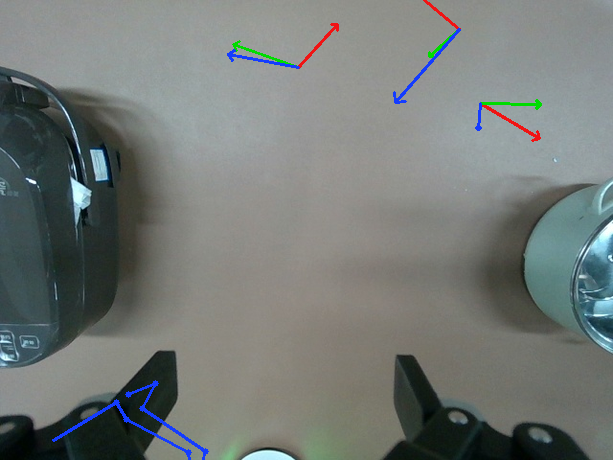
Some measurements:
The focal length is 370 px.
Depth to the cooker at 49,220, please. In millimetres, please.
About 443 mm.
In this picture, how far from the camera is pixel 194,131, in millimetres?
About 600 mm.
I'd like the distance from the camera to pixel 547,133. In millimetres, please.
About 598 mm.
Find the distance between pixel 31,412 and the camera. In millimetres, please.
About 701 mm.
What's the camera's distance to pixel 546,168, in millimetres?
About 609 mm.
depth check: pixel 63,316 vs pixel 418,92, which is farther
Pixel 418,92.
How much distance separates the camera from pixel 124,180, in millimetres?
About 615 mm.
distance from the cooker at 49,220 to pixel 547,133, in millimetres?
About 732 mm.
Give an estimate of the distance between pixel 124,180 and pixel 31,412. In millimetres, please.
About 490 mm.
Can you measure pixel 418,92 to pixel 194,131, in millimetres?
About 363 mm.
